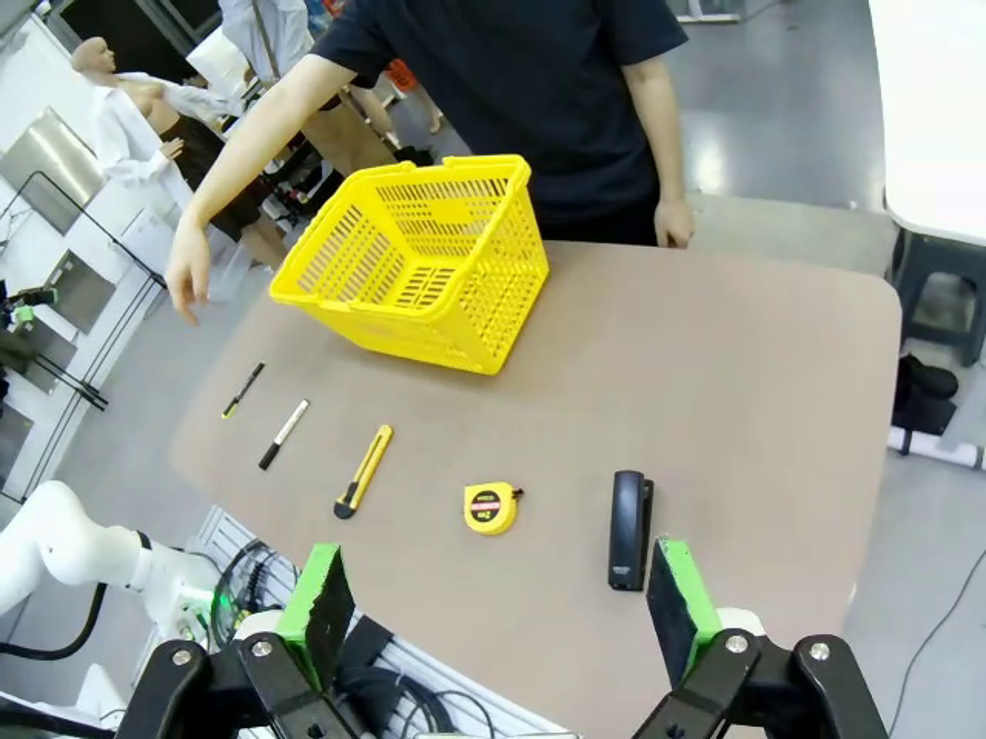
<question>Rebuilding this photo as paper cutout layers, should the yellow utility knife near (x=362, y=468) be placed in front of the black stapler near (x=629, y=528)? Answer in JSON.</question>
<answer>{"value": "no"}</answer>
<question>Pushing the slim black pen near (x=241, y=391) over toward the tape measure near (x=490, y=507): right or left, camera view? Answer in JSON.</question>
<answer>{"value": "right"}</answer>
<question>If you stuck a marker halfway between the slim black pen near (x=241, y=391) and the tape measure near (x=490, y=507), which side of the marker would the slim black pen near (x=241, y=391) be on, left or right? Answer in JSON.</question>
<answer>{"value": "left"}</answer>
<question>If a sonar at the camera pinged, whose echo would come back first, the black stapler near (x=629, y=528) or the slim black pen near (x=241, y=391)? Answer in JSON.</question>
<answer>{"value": "the black stapler"}</answer>
